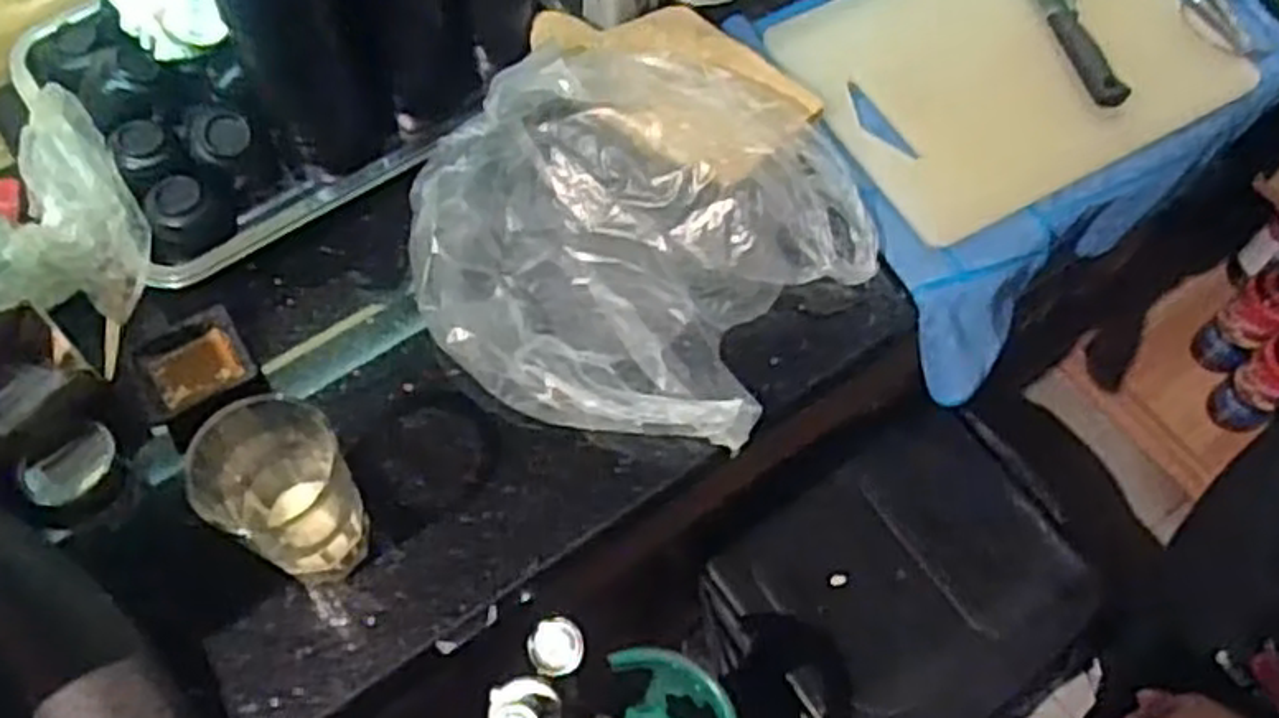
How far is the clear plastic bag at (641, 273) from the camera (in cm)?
75.4
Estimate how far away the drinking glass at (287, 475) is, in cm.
65.3
